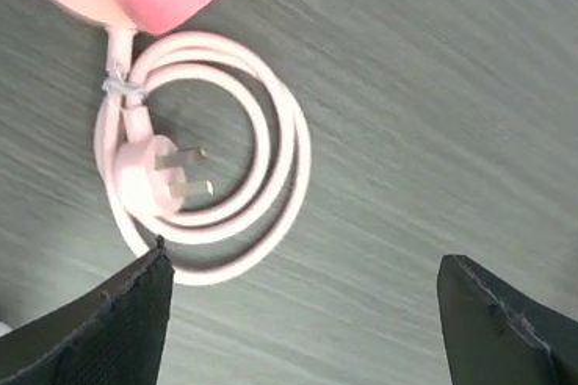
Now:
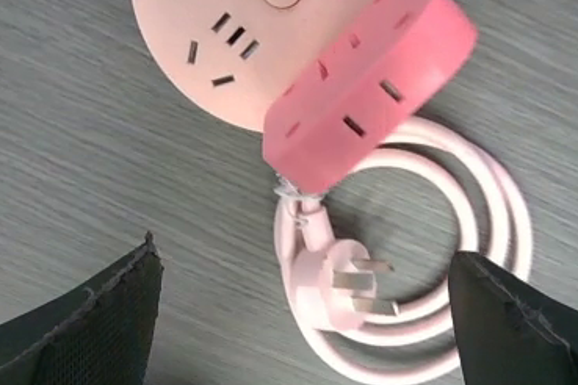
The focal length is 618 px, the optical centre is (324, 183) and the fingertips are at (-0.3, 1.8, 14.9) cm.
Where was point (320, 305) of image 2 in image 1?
[144, 183]
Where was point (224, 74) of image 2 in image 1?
out of view
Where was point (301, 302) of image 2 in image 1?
[124, 183]
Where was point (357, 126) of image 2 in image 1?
out of view
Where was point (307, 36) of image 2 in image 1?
out of view
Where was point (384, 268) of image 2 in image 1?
[197, 157]
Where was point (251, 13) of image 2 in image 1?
out of view
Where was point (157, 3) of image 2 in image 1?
out of view
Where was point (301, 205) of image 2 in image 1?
[125, 100]
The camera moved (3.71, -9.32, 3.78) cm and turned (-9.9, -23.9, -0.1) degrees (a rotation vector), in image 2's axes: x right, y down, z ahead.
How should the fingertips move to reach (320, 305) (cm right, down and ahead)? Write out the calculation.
Match in image 1: (144, 183)
Lens distortion: small
With the camera's turn undone = (144, 183) rotated by (9.9, 23.9, 0.1) degrees = (407, 75)
Parallax in y = 75 - 305 = -230 px
Pixels from centre = 75 - 183 = -108 px
Depth = (focal length * move down - pixels from centre * move ahead) / parallax = (618 * (-9.32) - (-108) * 3.78) / (-230) = (-5759.76 - (-408.24)) / (-230) = -5351.52 / (-230) = 23.3 cm
Right of the camera = (x - centre x) * depth / focal length = (320 - 324) * 23.3 / 618 = -0.2 cm
Down from the camera = (y - centre y) * depth / focal length = (305 - 183) * 23.3 / 618 = 4.6 cm
Offset = (right, down, depth) - fingertips = (-0.2, 4.6, 23.3) - (-0.3, 1.8, 14.9) = (0.1, 2.8, 8.4) cm
Between the fingers? no
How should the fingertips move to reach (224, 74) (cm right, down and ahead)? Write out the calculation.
Match in image 1: out of view, so can't triangulate
Estimated depth ≈ 20.8 cm
Right of the camera = (x - centre x) * depth / focal length = (224 - 324) * 20.8 / 618 = -3.4 cm
Down from the camera = (y - centre y) * depth / focal length = (74 - 183) * 20.8 / 618 = -3.7 cm
Offset = (right, down, depth) - fingertips = (-3.4, -3.7, 20.8) - (-0.3, 1.8, 14.9) = (-3.1, -5.5, 5.9) cm
Between the fingers? no
